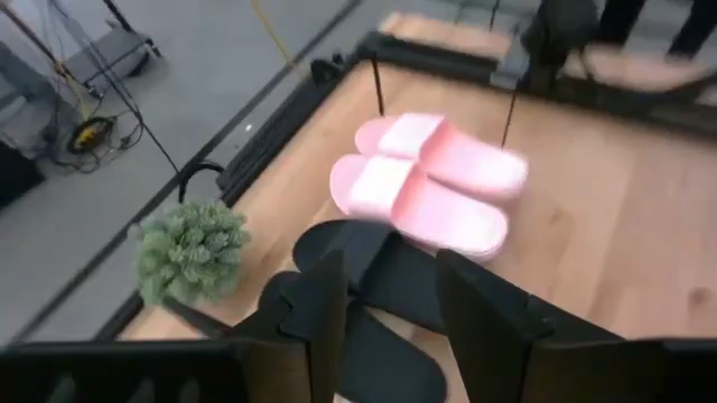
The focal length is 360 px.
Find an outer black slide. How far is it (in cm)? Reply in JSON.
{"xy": [389, 266], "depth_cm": 41.4}
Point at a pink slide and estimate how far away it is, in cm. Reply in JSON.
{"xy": [384, 190], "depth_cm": 44.0}
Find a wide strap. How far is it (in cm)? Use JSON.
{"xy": [415, 127], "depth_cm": 48.2}
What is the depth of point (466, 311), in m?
0.083
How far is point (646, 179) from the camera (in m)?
0.494
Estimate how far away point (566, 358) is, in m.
0.050
